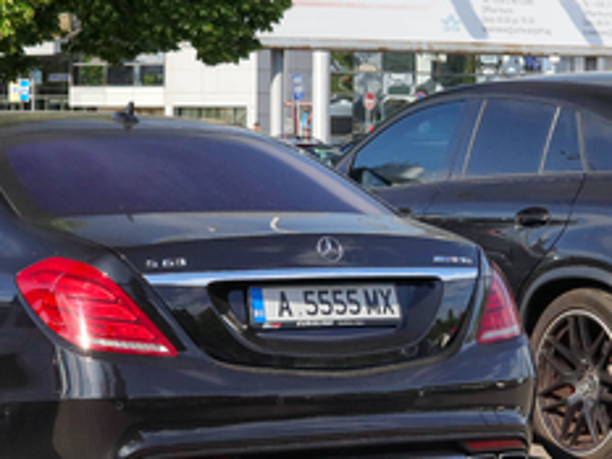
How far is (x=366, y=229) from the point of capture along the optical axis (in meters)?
5.95

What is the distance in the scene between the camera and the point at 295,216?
238 inches

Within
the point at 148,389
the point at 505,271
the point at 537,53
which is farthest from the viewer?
the point at 537,53

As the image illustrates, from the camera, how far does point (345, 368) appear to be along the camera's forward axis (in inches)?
221

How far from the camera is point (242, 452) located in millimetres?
5420

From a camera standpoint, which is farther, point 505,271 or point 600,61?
point 600,61

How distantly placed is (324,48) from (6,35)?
14092mm

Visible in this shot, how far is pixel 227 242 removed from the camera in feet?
18.3

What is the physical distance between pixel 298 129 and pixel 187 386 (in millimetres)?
52049

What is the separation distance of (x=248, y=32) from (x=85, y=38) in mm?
2684

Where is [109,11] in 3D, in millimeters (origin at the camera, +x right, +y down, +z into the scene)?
(-2914, -3226, 27666)

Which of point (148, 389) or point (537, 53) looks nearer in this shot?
point (148, 389)

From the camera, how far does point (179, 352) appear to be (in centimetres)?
542

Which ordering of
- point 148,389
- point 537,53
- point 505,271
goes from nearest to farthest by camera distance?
point 148,389 < point 505,271 < point 537,53

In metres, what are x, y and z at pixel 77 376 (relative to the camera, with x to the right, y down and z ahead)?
(-0.65, 0.42, 5.38)

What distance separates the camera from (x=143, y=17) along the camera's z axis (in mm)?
28057

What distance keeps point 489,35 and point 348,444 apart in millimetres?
36051

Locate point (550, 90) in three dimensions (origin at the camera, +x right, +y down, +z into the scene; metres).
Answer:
(1.13, -0.64, 8.59)

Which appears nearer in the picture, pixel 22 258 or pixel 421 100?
pixel 22 258

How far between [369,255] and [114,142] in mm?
1189

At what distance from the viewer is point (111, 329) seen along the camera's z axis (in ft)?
17.8

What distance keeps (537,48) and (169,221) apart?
1437 inches

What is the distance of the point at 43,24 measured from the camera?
2665cm
